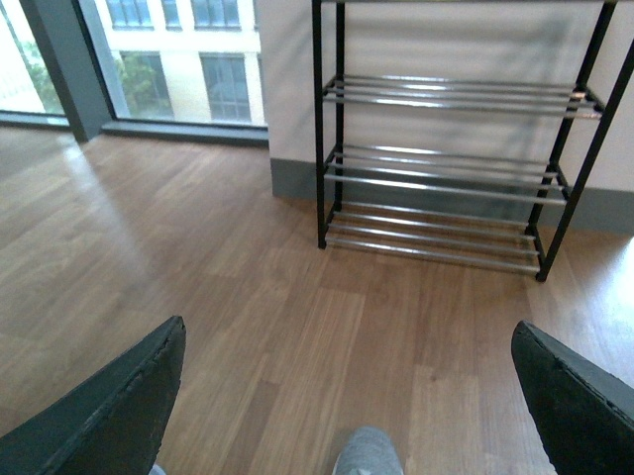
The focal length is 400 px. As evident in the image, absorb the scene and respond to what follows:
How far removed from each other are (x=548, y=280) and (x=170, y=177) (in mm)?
1098

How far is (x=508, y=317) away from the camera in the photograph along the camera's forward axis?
75.4 centimetres

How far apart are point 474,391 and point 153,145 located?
4.485 ft

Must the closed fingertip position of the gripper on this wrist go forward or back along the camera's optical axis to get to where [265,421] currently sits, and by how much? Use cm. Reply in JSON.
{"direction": "forward", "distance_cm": 50.2}

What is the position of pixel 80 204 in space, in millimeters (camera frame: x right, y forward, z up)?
(-690, 1142, 111)

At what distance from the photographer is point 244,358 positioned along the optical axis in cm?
69.5

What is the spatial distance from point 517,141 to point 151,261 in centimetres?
89.8

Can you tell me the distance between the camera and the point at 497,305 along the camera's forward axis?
78.0 cm

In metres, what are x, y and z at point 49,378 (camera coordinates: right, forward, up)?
(-0.463, 0.674, -0.235)

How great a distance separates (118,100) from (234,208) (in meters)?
1.016

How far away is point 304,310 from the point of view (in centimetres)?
78.4

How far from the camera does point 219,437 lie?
1.921 feet

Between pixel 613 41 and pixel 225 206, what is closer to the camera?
pixel 613 41

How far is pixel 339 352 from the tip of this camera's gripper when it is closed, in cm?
62.5

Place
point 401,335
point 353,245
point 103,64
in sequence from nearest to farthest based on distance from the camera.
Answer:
point 401,335 → point 353,245 → point 103,64

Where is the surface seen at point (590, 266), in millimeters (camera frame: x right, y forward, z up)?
(610, 871, -54)

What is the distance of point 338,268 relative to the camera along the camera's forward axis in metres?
0.887

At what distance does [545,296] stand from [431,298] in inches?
9.14

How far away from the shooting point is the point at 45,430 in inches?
2.42

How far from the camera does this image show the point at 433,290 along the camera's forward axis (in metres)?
0.820

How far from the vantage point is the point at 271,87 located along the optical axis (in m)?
0.996

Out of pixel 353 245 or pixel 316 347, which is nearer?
pixel 316 347

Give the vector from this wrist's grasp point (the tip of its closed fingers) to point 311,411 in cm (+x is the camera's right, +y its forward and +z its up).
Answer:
(-1.7, 51.3, -24.1)

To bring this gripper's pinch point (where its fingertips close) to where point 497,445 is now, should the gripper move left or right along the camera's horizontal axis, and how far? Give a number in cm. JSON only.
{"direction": "right", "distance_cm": 25.1}

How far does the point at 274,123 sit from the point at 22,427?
3.453 feet

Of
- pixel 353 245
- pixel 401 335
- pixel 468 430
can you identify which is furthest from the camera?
pixel 353 245

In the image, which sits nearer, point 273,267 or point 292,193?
point 273,267
